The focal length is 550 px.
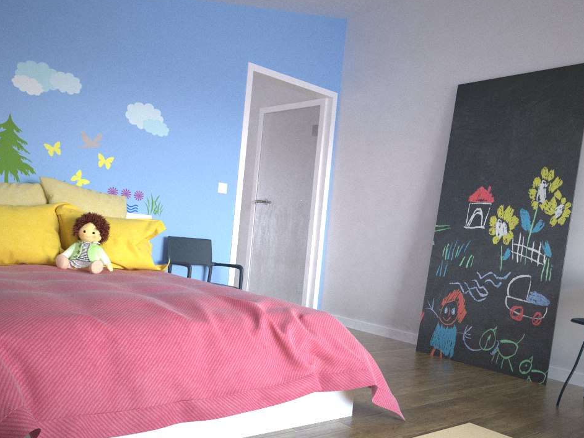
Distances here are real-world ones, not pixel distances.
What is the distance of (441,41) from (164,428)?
3.73 meters

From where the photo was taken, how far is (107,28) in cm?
376

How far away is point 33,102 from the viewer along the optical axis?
3.46 m

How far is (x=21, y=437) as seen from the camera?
1276 mm

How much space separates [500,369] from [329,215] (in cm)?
218

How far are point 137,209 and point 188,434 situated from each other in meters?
2.39

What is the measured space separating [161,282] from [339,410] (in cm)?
107

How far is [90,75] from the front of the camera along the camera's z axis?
3686mm

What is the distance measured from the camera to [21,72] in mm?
3410

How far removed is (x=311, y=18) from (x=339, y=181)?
146 cm

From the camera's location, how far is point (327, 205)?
17.0 ft

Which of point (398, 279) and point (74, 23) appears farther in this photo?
point (398, 279)

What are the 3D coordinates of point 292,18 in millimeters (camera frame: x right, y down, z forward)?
(4, -1717, 4812)

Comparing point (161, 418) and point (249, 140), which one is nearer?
point (161, 418)

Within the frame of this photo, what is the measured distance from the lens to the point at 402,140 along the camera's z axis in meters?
4.60

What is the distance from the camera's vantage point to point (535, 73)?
3.77 m

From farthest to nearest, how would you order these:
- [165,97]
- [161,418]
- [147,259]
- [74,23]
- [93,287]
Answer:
[165,97]
[74,23]
[147,259]
[93,287]
[161,418]

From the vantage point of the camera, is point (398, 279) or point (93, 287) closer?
point (93, 287)

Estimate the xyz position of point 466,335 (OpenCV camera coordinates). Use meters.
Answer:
(1.20, 0.80, 3.74)

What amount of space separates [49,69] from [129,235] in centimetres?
127

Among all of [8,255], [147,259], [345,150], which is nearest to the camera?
[8,255]

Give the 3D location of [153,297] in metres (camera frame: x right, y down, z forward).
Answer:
(-0.55, 0.31, 2.15)

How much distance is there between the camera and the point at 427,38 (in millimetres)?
4521
